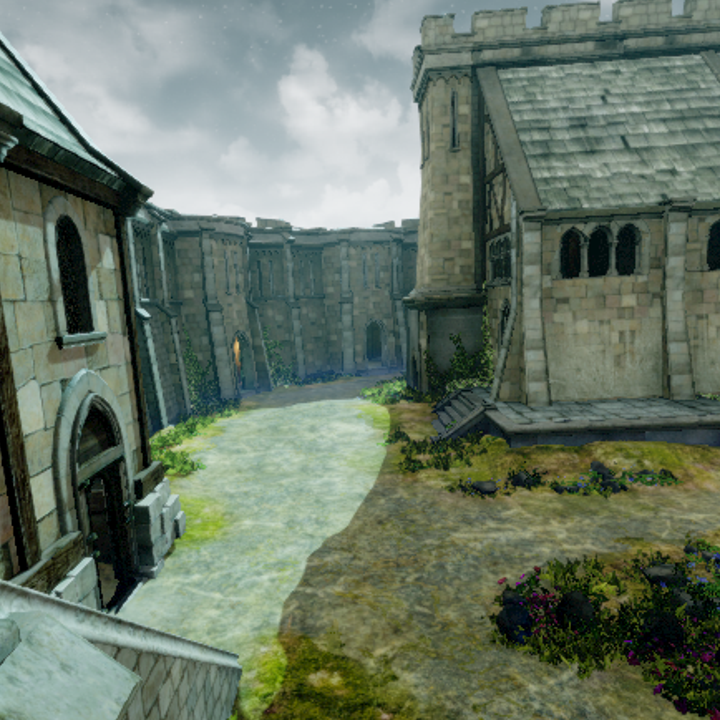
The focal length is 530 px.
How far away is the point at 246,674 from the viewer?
725 cm

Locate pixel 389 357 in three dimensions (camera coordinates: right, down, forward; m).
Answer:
(2.04, -0.07, 40.39)

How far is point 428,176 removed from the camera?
25.7 metres

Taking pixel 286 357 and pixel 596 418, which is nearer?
pixel 596 418

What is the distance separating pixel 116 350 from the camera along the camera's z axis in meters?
9.95

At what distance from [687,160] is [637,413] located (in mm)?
10126

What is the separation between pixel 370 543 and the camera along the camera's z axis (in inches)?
445

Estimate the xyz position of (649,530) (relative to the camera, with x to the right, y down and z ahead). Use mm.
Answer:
(6152, 3680, 11604)

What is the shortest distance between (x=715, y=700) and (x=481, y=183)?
21466 mm

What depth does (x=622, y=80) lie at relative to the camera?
23695mm

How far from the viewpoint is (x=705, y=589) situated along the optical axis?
29.4ft

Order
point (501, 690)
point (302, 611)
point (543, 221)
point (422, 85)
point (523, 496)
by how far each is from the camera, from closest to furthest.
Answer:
point (501, 690)
point (302, 611)
point (523, 496)
point (543, 221)
point (422, 85)

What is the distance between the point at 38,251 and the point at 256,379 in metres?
26.0

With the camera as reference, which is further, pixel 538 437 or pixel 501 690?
pixel 538 437

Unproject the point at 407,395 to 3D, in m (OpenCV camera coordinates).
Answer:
(2.13, 1.75, 25.05)

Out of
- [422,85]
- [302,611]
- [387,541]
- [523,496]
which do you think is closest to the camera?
[302,611]

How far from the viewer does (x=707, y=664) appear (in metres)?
7.05

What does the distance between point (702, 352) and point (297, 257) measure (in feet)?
83.4

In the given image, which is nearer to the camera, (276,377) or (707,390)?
(707,390)

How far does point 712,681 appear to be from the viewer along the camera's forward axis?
6.85 metres

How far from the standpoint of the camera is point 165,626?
835 centimetres

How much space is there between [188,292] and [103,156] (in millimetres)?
19759

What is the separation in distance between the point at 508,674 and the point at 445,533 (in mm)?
4543
